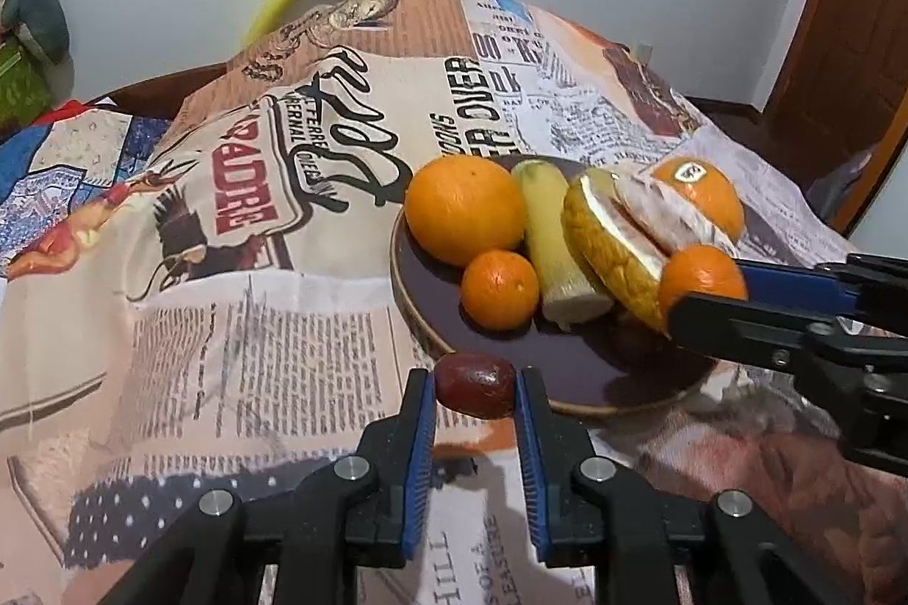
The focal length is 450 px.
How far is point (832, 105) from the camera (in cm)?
152.0
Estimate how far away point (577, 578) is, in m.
0.136
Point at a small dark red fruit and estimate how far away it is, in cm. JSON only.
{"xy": [474, 374], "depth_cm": 11.8}
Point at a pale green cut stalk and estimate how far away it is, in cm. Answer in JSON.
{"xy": [557, 243], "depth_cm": 22.3}
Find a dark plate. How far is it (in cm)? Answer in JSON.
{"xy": [579, 374], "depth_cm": 19.9}
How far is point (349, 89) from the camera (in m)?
0.388
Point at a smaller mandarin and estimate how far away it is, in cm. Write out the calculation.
Location: (502, 288)
Endpoints: (499, 250), (499, 332)
Apparent size = 332 - 250 = 82 px
Real size ≈ 3.8 cm
Distance from the camera = focal length · real size / apparent size = 450 · 3.8 / 82 = 20.9 cm
